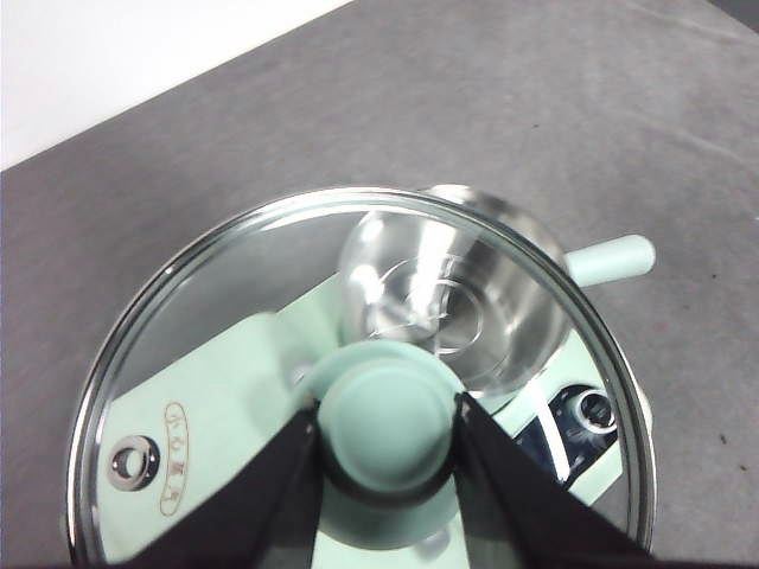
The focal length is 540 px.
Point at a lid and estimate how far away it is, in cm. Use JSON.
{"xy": [344, 296], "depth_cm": 20.5}
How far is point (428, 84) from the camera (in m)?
0.633
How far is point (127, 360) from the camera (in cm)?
16.2
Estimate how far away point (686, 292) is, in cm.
53.0
